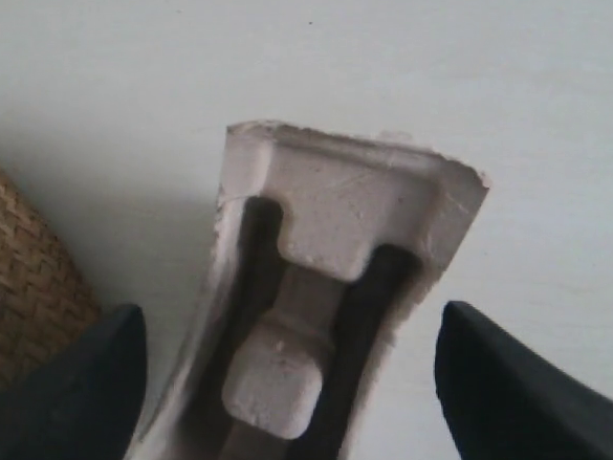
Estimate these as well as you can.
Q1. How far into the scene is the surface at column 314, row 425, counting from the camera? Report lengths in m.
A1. Looks like 0.145 m.

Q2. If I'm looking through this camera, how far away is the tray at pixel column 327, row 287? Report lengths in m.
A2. 0.146 m from the camera.

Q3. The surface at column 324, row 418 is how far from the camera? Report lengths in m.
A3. About 0.144 m.

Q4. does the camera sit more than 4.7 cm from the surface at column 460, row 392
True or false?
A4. true

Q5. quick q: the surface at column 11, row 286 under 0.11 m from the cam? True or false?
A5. false

